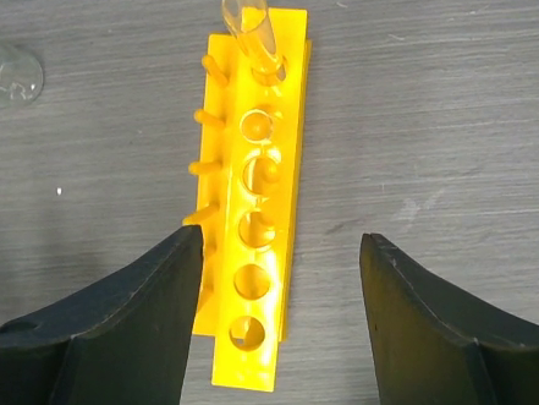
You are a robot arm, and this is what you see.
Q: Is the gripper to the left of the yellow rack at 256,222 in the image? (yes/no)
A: no
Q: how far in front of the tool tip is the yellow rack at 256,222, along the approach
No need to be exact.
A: 8 cm
